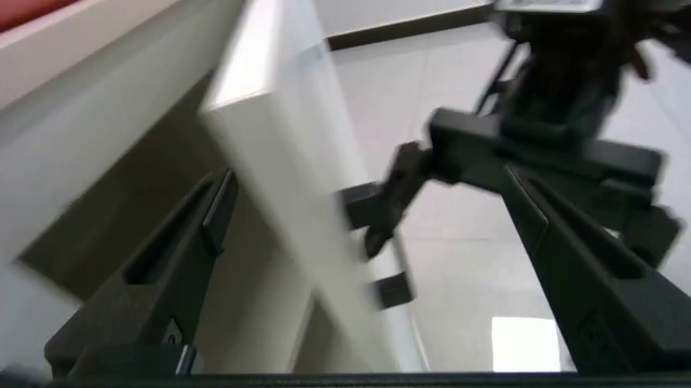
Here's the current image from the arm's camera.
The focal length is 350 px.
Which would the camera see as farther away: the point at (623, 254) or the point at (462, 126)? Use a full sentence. Comparing the point at (462, 126) and the point at (623, 254), the more distant object is the point at (462, 126).
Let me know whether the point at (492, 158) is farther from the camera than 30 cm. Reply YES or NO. NO
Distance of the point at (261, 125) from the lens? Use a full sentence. Measured from the camera, the point at (261, 125) is 10.2 cm away.
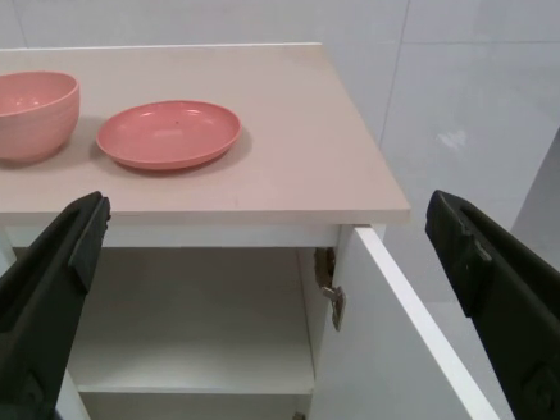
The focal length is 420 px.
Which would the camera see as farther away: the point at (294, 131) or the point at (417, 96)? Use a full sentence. Comparing the point at (417, 96) and the point at (294, 131), the more distant object is the point at (417, 96).
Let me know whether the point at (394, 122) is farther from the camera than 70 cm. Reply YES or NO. YES
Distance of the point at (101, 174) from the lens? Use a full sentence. Measured from the camera, the point at (101, 174) is 44.0 cm away.
